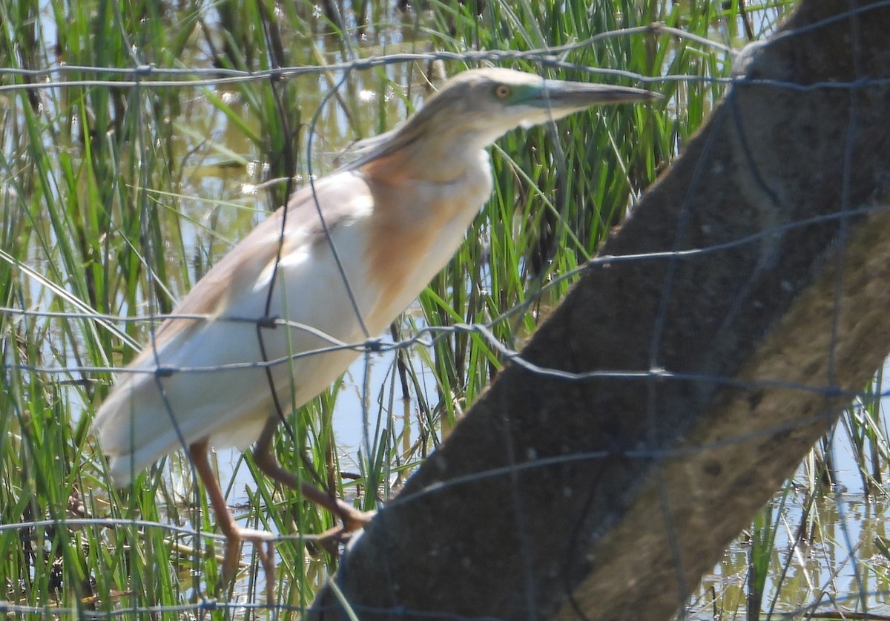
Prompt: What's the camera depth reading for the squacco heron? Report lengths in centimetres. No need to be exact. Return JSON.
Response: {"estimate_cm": 91}

